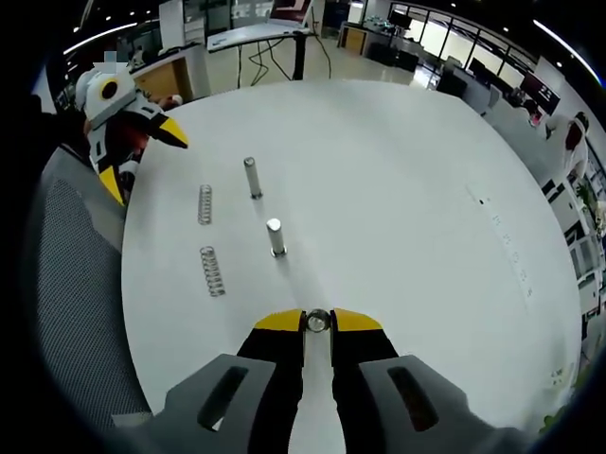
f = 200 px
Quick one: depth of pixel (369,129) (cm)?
Around 34.1cm

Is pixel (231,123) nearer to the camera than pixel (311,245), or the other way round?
Pixel (311,245)

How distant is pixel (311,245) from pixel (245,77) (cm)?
Around 281.6cm

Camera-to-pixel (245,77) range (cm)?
Around 203.3cm

